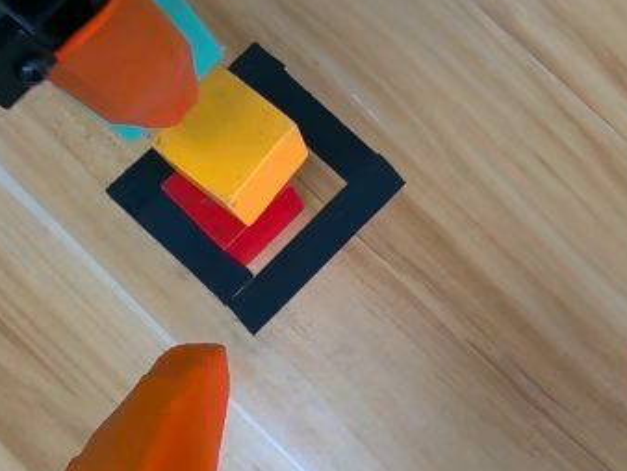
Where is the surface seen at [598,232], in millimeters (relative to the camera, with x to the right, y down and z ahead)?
(134, -2, 332)

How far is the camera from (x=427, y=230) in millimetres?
344

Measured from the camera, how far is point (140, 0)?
177 millimetres

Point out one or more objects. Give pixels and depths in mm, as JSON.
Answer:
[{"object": "yellow cube", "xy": [236, 143], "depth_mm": 280}]

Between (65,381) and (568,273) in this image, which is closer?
(568,273)

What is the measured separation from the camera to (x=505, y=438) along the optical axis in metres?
0.318

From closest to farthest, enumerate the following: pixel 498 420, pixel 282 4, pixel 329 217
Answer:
1. pixel 498 420
2. pixel 329 217
3. pixel 282 4

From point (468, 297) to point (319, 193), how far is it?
86 mm

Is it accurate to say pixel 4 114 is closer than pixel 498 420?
No

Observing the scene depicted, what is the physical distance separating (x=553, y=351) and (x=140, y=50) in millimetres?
228

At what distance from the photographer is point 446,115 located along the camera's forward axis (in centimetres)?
35.4

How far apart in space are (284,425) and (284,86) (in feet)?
0.536

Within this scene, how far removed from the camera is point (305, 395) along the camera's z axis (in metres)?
0.336

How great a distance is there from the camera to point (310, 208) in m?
0.354

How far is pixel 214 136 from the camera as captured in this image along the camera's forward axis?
0.281 meters

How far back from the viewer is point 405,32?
0.366 meters

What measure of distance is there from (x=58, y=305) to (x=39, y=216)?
0.147 feet

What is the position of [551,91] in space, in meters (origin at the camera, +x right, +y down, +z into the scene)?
(0.115, -0.069, 0.349)
